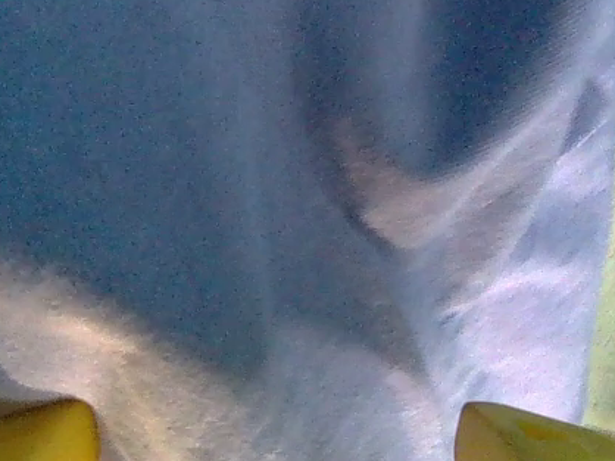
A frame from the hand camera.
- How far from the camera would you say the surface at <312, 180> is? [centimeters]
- Its depth is about 12 cm.
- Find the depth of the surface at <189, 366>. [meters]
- About 0.11 m from the camera.
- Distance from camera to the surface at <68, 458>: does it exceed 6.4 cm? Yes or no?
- yes
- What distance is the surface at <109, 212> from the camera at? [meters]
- The surface at <109, 212> sits about 0.09 m away.
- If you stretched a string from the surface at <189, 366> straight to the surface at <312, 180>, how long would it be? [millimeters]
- About 46 mm apart.
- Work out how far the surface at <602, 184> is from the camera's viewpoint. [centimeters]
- Roughly 23 cm from the viewpoint.
